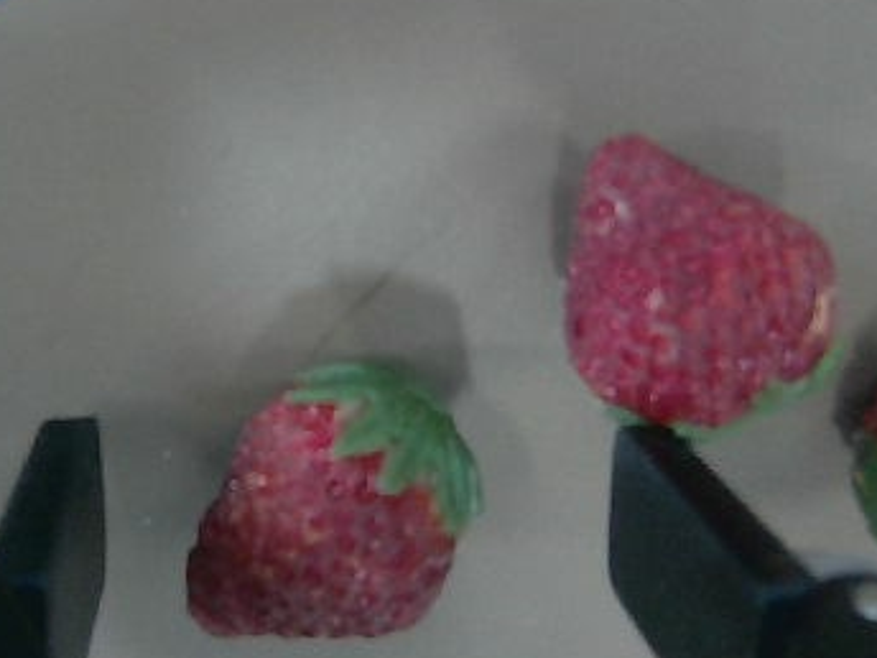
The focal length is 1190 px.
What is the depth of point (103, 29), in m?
0.130
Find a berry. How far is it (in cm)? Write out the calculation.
Position in the image: (330, 531)
Endpoints: (285, 635), (405, 371)
Size in pixels = √((405 − 285)² + (635 − 371)²) = 290 px
Physical size ≈ 3.5 cm
Distance from the camera = focal length × physical size ÷ size in pixels = 1190 × 3.5 ÷ 290 = 14.4 cm
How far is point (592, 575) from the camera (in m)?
0.187
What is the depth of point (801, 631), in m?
0.101
